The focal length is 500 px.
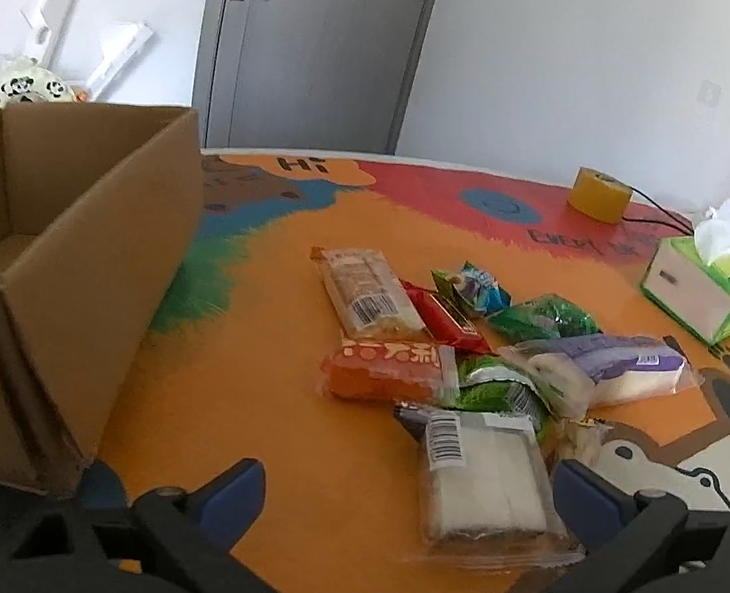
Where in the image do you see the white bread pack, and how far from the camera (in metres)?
[482,483], 0.175 metres

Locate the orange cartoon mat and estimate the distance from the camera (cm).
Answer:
(283, 330), 27.4 cm

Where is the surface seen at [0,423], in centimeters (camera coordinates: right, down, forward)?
(-11.5, 3.5, 11.9)

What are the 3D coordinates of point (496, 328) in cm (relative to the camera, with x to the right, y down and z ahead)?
(8.4, 2.0, 30.8)

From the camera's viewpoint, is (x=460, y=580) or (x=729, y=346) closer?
(x=460, y=580)

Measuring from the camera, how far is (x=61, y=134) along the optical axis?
0.264m

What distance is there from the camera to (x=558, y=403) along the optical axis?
23.2cm

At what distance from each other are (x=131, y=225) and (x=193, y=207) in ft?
0.311

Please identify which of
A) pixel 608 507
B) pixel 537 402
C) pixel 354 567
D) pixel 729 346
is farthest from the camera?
pixel 729 346

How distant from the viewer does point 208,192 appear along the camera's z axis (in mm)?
413

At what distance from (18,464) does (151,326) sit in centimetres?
12.9

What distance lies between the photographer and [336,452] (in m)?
0.208

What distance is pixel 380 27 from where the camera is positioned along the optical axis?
176.3 cm

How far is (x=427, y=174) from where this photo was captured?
22.30 inches

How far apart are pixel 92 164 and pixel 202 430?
0.632 ft

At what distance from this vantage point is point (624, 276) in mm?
448

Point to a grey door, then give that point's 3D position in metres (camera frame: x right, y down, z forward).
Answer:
[322,18], at (-0.181, -1.064, 1.675)

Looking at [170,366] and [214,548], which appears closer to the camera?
[214,548]

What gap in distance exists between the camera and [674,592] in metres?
0.050

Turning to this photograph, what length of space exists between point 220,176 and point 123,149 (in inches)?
6.93

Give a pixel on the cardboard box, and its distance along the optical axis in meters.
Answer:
[37,277], 0.119 meters
